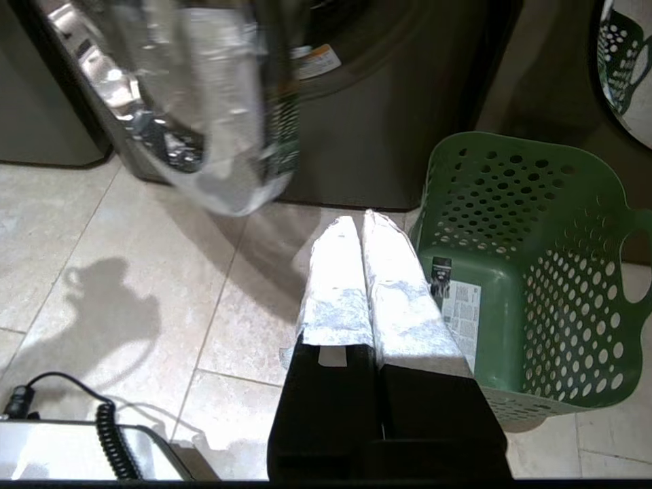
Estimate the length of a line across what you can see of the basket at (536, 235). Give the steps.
True size ≈ 40.1 cm
Opposite edges: (485, 132), (619, 402)
Size in the image = sqrt((619 - 485)^2 + (402 - 132)^2) = 301 px
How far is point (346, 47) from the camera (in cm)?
65.9
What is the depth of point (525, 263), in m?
0.85
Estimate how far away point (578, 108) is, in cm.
63.8
